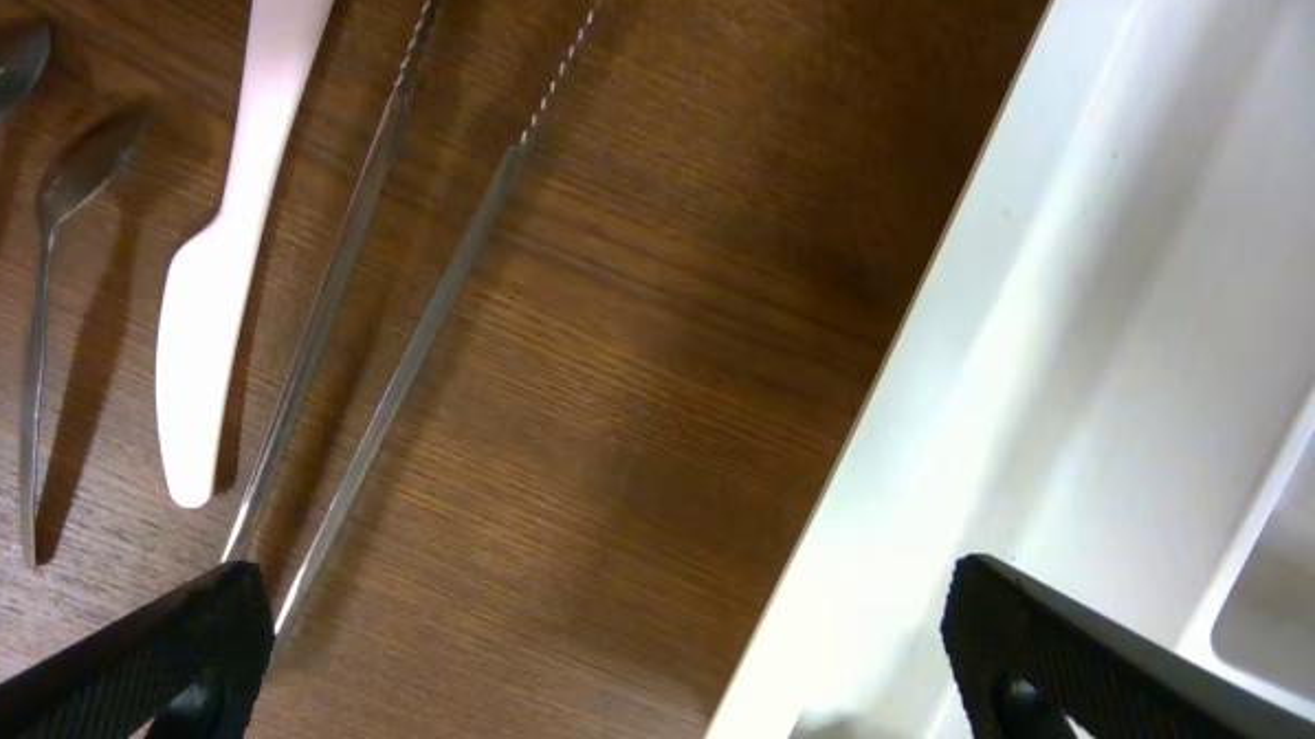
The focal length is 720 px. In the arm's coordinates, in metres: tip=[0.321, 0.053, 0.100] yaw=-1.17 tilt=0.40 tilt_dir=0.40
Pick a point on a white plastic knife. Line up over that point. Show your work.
White plastic knife: at (207, 333)
Where the gripper would land: (608, 441)
Offset right in the image ≈ -0.112 m
Offset up in the image ≈ 0.029 m
Image right, in the arm's axes = (cos(yaw), sin(yaw)) = (cos(-1.17), sin(-1.17)) = (0.390, -0.921)
Image up, in the arm's axes = (-sin(yaw), cos(yaw)) = (0.921, 0.390)
Move = offset right * image right + offset up * image up = -0.112 * (0.390, -0.921) + 0.029 * (0.921, 0.390) = (-0.017, 0.114) m
Target = tip + move = (0.321, 0.053) + (-0.017, 0.114) = (0.304, 0.167) m
Distance to move = sqrt((-0.017)^2 + 0.114^2) = 0.115 m
Lined up already (within 0.02 m)? 0.115 >= 0.02, so no
